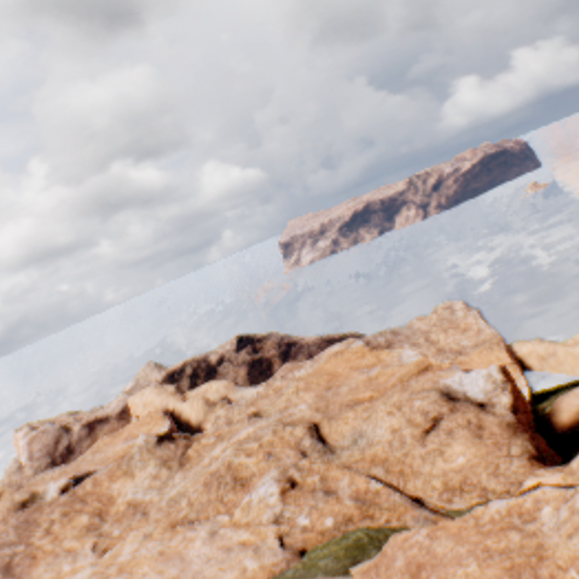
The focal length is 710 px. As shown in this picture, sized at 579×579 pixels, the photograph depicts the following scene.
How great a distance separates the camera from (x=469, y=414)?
43896mm

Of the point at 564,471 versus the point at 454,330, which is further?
the point at 454,330

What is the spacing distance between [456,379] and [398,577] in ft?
69.1

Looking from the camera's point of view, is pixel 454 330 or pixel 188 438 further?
pixel 454 330

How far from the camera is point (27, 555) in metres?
51.8

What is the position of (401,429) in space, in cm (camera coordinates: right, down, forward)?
(648, 783, 4601)

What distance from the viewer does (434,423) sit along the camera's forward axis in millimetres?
44285

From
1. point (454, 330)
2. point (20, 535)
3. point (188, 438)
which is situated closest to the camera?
point (20, 535)

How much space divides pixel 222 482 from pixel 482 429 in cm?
1599

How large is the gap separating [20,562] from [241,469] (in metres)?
16.8

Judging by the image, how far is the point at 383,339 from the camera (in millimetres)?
82906

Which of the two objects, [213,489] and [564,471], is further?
[213,489]

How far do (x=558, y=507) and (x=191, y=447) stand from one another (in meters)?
41.8

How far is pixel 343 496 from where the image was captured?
135 ft

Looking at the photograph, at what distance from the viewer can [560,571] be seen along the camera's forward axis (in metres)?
23.4

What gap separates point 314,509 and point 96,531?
2026 centimetres

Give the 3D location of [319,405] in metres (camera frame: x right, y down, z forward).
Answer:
(2.03, 8.18, 57.51)

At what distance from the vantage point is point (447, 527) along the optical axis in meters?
28.9

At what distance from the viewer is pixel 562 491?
26.2 meters

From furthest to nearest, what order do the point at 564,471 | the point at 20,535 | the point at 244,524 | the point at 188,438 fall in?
the point at 188,438
the point at 20,535
the point at 244,524
the point at 564,471

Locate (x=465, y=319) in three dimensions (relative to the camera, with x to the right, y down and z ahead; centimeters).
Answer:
(1856, 243, 8010)

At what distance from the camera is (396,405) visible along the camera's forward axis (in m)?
47.1

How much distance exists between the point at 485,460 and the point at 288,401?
23.0 meters
